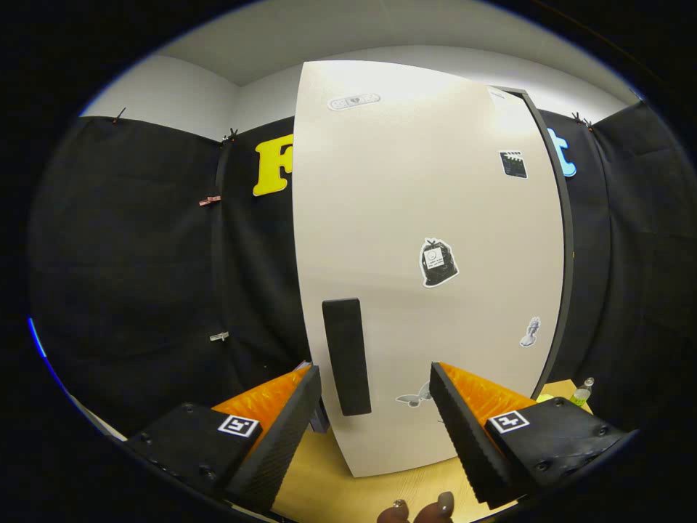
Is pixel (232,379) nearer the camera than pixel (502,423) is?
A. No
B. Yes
A
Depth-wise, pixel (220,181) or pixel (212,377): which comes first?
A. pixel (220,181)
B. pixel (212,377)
B
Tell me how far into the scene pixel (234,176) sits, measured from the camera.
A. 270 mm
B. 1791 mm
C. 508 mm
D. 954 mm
D
